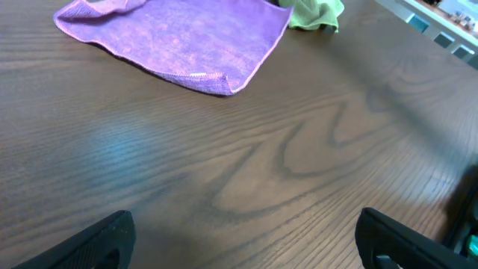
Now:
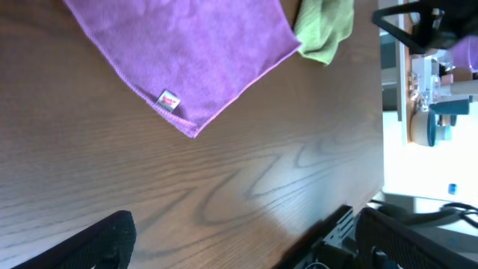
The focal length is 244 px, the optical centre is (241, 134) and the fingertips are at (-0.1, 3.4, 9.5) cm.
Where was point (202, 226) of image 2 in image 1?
[292, 179]
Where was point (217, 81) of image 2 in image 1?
[234, 60]
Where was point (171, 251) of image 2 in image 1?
[267, 210]
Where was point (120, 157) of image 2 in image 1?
[169, 126]
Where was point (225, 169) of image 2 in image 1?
[286, 122]
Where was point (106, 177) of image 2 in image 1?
[161, 143]
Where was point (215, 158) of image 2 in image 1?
[268, 115]
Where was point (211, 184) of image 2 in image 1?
[278, 137]
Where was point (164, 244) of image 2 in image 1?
[254, 202]
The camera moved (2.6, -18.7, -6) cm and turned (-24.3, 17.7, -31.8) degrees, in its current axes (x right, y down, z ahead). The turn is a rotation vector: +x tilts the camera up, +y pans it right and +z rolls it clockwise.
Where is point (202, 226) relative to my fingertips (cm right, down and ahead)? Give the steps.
Match in image 1: (292, 179)
Lens distortion: small
Corrected for the turn = (292, 179) rotated by (24.3, -17.7, 31.8) degrees = (216, 78)
Disparity in y = 78 − 226 = -148 px
Pixels from centre = 78 − 134 = -56 px
Depth = (focal length × move down − pixels from centre × move ahead) ÷ disparity = (244 × (-18.7) − (-56) × (-6)) ÷ (-148) = (-4562.8 − 336) ÷ (-148) = -4898.8 ÷ (-148) = 33.1 cm
Right of the camera = (x − centre x) × depth ÷ focal length = (202 − 241) × 33.1 ÷ 244 = -5.3 cm
Down from the camera = (y − centre y) × depth ÷ focal length = (226 − 134) × 33.1 ÷ 244 = 12.5 cm
Offset = (right, down, depth) − fingertips = (-5.3, 12.5, 33.1) − (-0.1, 3.4, 9.5) = (-5.2, 9.1, 23.6) cm
Between the fingers? no
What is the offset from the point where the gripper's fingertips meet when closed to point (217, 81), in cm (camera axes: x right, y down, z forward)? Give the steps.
Match in image 1: (234, 60)
Lens distortion: small
Corrected for the turn = (234, 60) rotated by (24.3, -17.7, 31.8) degrees = (235, -93)
Disparity in y = -93 − 81 = -174 px
Pixels from centre = -93 − 134 = -227 px
Depth = (focal length × move down − pixels from centre × move ahead) ÷ disparity = (244 × (-18.7) − (-227) × (-6)) ÷ (-174) = (-4562.8 − 1362) ÷ (-174) = -5924.8 ÷ (-174) = 34.1 cm
Right of the camera = (x − centre x) × depth ÷ focal length = (217 − 241) × 34.1 ÷ 244 = -3.4 cm
Down from the camera = (y − centre y) × depth ÷ focal length = (81 − 134) × 34.1 ÷ 244 = -7.4 cm
Offset = (right, down, depth) − fingertips = (-3.4, -7.4, 34.1) − (-0.1, 3.4, 9.5) = (-3.3, -10.8, 24.6) cm
Between the fingers? no
